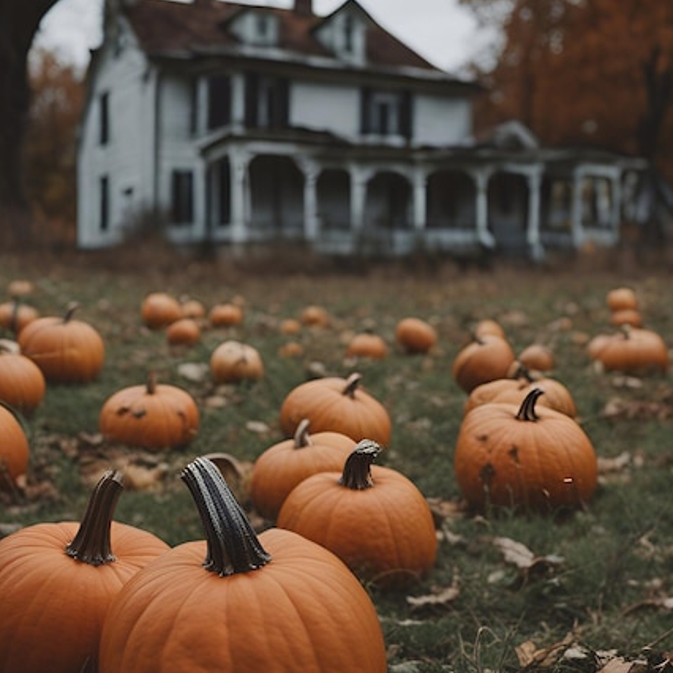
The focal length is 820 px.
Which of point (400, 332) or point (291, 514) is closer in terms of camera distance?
point (291, 514)

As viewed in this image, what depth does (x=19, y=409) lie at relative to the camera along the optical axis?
4.78 m

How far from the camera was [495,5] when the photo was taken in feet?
98.8

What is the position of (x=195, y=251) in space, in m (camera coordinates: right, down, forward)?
(-3.82, -2.28, 22.11)

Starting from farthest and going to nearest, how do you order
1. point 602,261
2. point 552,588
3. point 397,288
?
point 602,261 → point 397,288 → point 552,588

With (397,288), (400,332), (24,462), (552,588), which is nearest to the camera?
(552,588)

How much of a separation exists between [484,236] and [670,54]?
25.4 ft

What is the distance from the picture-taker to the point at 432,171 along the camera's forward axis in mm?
25207

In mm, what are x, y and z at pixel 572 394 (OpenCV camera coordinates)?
(1664, 407, 5733)

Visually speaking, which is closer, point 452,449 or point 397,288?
point 452,449

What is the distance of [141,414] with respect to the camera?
4506mm

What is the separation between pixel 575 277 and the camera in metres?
15.6

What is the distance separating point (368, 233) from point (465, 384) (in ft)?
50.4

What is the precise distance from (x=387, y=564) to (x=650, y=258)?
52.6 feet

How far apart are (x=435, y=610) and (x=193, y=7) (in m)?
26.7

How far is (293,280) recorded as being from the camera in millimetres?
15062

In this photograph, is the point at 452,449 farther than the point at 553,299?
No

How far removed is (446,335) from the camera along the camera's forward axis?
27.8 ft

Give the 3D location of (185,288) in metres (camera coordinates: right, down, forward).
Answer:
(-2.24, -0.71, 12.14)

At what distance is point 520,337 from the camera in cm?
822

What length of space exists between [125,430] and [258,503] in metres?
1.27

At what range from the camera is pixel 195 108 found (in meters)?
24.3

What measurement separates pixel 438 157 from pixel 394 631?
22.8 m
